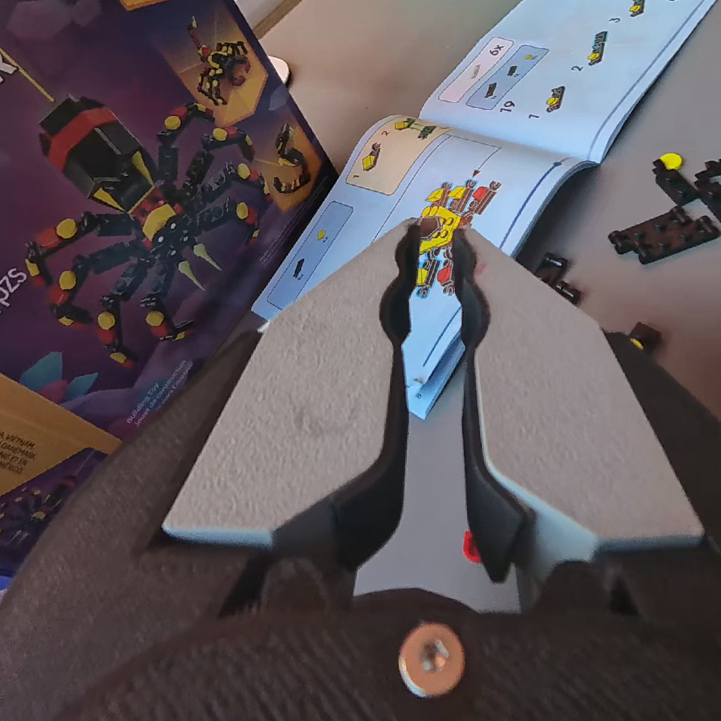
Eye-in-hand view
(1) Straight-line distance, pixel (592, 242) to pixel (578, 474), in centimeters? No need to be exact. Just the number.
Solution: 15
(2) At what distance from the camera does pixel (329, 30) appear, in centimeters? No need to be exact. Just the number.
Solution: 35
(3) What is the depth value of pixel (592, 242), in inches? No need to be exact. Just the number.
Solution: 8
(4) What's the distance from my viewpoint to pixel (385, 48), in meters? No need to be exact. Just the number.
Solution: 0.31
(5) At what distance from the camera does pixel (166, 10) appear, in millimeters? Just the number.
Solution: 177
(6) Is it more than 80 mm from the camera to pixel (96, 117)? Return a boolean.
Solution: true
